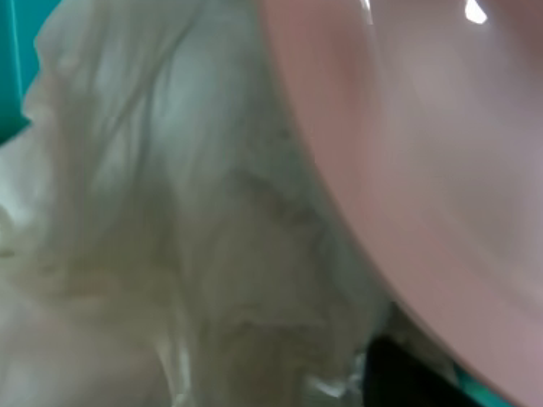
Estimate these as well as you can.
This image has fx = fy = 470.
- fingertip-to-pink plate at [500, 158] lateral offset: right: 45 mm
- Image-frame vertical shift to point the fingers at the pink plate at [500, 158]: up
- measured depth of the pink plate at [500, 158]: 74 mm
